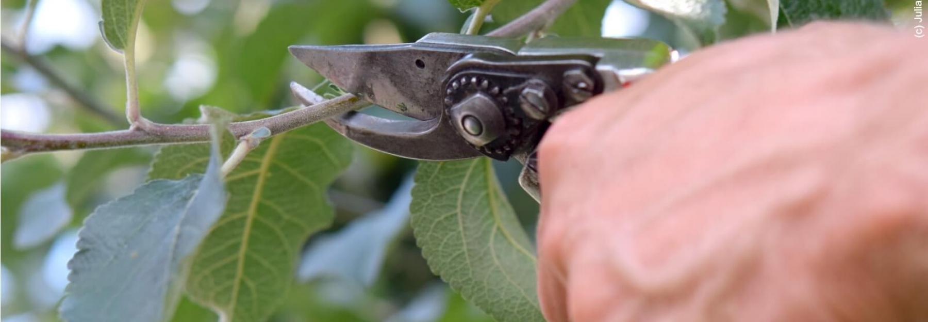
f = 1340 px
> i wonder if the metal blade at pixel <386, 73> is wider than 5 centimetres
No.
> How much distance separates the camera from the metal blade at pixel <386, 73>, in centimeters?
44.3 centimetres.
